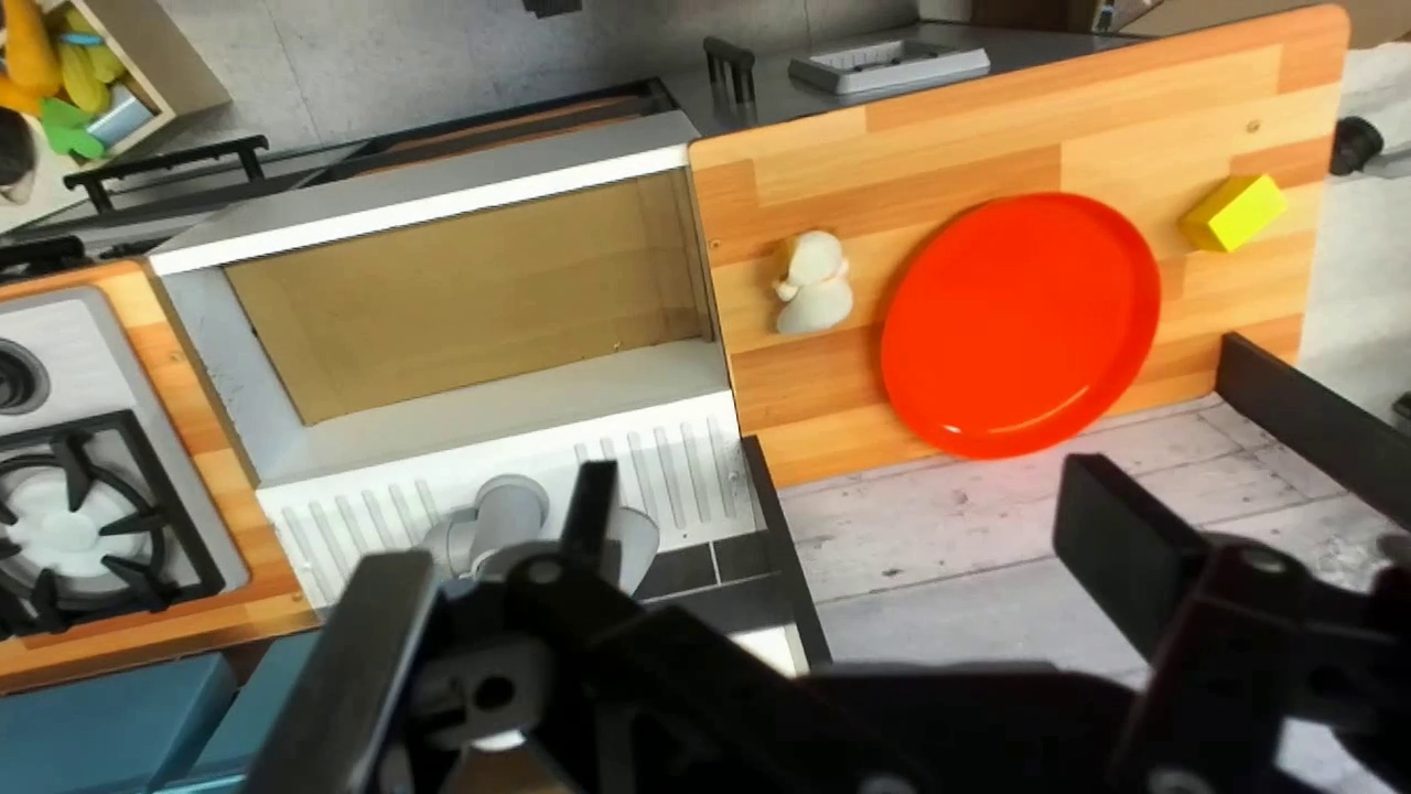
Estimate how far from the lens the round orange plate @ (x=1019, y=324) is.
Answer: 54.6 cm
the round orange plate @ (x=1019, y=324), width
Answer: 19.0 cm
